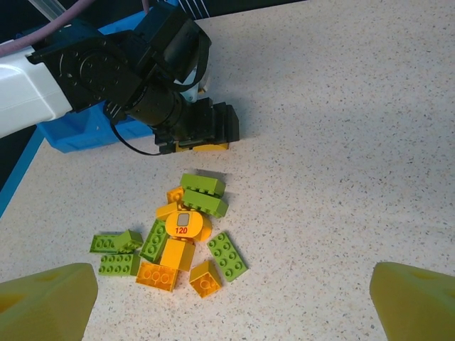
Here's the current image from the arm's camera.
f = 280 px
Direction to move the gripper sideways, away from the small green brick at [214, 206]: right.
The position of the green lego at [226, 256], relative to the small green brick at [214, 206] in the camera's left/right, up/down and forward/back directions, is 1.7 centimetres right, 6.7 centimetres down and 1.5 centimetres back.
